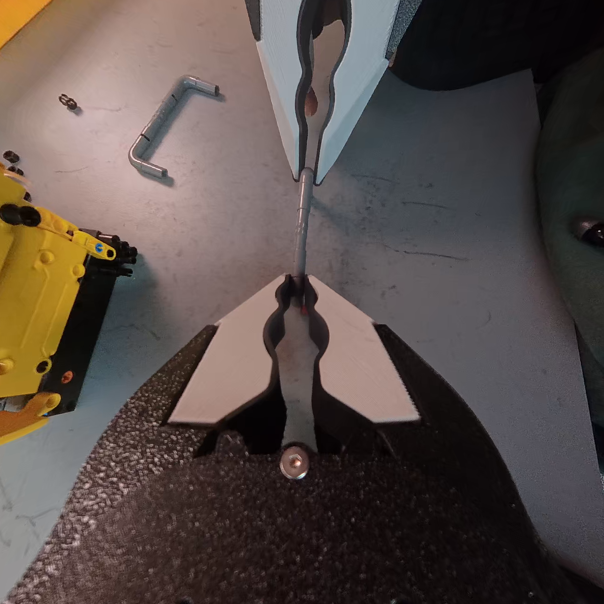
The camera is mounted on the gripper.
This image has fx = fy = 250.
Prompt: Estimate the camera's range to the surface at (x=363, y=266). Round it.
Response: 17 cm.

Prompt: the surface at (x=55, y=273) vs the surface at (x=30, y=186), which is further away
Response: The surface at (x=30, y=186).

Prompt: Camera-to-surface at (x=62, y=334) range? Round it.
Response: 14 cm.

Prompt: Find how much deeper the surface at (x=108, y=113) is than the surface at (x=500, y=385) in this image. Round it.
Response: 4 cm.

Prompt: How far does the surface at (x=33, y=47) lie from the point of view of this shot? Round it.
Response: 21 cm.

